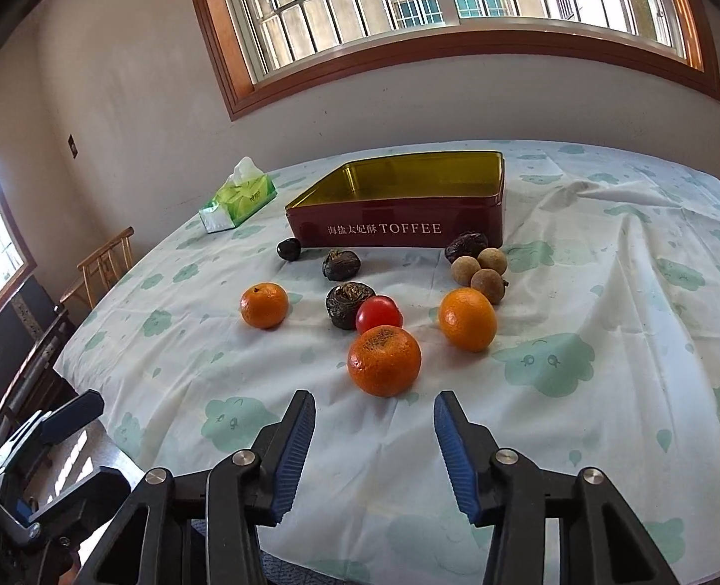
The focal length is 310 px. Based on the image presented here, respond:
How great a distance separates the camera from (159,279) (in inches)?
17.65

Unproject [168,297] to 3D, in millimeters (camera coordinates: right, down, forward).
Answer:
(-271, 2, 375)

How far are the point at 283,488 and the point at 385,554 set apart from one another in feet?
0.254

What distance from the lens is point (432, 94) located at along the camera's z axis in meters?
0.655

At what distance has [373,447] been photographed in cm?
14.7

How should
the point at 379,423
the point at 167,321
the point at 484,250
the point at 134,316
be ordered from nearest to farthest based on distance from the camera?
the point at 379,423
the point at 484,250
the point at 167,321
the point at 134,316

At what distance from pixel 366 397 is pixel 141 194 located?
1897 mm

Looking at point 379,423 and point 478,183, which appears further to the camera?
point 478,183

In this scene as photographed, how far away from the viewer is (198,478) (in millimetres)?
68

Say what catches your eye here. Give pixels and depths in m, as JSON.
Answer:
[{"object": "green tissue box", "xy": [239, 196], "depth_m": 0.513}, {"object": "red tomato", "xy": [378, 313], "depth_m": 0.196}, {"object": "red TOFFEE tin", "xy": [400, 225], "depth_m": 0.286}]

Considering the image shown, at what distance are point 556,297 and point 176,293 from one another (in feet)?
1.437

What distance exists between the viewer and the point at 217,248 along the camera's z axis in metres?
0.460

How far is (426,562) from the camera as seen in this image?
9.3 cm

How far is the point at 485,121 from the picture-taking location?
644 mm

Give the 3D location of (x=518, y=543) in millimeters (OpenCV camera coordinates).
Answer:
(32, 50, 40)

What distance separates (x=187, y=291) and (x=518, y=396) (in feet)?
1.292

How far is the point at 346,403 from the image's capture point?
0.174 m

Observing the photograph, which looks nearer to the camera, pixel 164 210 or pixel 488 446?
pixel 488 446
